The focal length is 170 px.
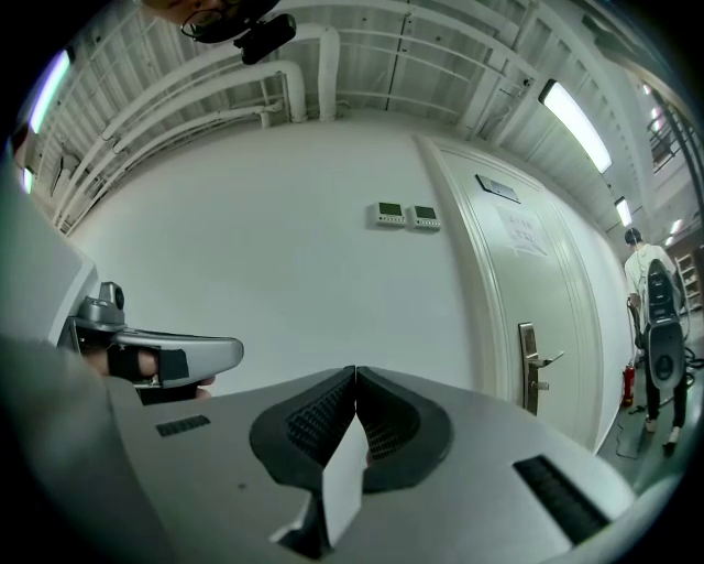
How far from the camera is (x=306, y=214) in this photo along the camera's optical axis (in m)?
0.45

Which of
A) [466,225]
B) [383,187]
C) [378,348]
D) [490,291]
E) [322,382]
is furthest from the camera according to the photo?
[383,187]

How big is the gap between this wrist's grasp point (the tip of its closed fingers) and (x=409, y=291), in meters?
0.32

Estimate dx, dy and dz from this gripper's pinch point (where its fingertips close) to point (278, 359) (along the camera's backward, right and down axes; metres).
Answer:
(-0.210, -0.156, 0.108)

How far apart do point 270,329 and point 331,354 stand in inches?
5.75

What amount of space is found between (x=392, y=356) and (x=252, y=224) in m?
0.51

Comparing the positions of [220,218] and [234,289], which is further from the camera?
[220,218]

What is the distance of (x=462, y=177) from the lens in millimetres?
609

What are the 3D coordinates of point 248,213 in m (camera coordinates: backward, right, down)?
(-0.442, -0.336, -0.219)

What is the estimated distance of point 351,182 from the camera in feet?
1.68

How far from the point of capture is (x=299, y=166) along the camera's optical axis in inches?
20.88

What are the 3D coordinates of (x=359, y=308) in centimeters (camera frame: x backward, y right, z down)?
(-36.7, 0.7, 5.7)

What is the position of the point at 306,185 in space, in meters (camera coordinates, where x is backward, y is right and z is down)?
(-0.493, -0.165, -0.325)

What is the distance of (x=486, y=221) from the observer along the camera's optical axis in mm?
522

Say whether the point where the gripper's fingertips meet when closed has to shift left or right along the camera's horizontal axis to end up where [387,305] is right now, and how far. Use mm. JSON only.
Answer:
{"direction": "right", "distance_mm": 80}

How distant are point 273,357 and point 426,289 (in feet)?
1.28

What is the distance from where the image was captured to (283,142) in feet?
1.97

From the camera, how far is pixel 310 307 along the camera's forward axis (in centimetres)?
35.9

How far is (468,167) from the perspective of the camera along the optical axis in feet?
2.15

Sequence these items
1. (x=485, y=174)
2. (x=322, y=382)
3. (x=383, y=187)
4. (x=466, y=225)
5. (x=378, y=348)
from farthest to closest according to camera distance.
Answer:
(x=485, y=174)
(x=383, y=187)
(x=466, y=225)
(x=378, y=348)
(x=322, y=382)

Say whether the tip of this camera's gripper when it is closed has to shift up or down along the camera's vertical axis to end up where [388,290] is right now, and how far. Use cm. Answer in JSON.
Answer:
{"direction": "up", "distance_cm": 3.7}

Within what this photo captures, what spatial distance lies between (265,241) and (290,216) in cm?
10.4

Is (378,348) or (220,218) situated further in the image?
(220,218)

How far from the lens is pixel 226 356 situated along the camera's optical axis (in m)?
0.10

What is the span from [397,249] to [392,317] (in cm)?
18.3

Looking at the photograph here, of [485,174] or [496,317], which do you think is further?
[485,174]

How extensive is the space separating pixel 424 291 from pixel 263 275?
0.40 m
